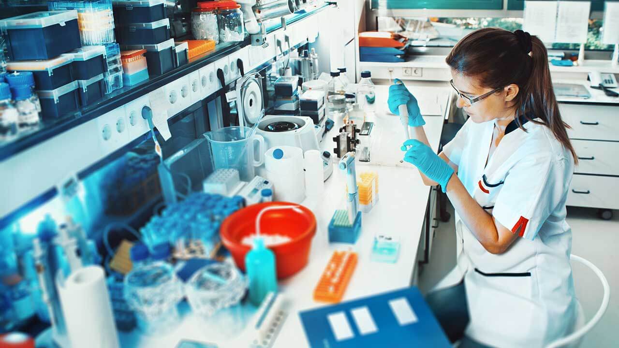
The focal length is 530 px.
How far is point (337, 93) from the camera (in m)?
3.221
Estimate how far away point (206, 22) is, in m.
2.555
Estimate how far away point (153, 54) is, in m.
2.150
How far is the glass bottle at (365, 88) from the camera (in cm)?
333.8
